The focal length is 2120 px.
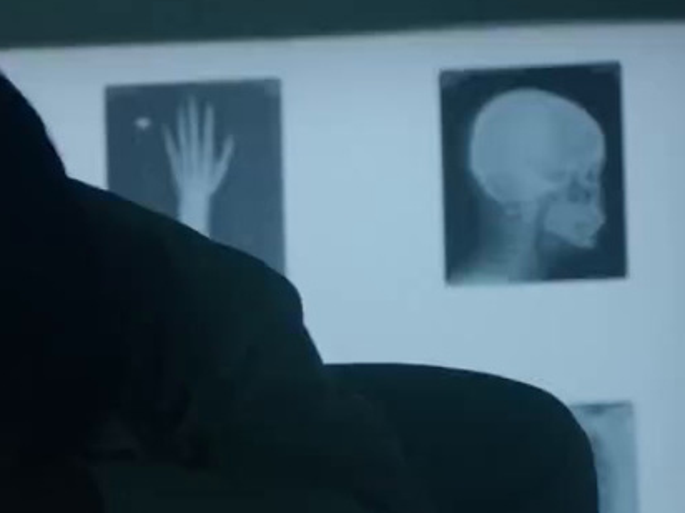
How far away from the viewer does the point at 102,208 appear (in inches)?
51.2

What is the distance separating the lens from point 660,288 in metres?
3.31

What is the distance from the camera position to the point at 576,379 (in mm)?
3300

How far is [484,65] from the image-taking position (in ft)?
11.1

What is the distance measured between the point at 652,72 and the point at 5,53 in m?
1.02

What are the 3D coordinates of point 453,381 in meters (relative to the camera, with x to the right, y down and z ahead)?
(0.08, 0.09, 1.52)

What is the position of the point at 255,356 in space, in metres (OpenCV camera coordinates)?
(-0.05, 0.06, 1.26)

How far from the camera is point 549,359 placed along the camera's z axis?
3301 mm

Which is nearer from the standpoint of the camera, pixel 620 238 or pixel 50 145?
pixel 50 145

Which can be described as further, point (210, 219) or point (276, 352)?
point (210, 219)

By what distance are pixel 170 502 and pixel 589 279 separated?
228cm

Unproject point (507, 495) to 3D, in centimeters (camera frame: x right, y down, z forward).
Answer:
(11, 16, 146)

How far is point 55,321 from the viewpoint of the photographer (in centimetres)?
119

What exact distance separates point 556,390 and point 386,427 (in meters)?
2.01

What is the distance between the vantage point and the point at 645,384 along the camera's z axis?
3295 millimetres

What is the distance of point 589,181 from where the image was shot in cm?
333

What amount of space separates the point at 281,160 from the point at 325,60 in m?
0.17

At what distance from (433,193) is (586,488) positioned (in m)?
1.84

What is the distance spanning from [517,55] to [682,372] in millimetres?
559

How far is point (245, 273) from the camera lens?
1320mm
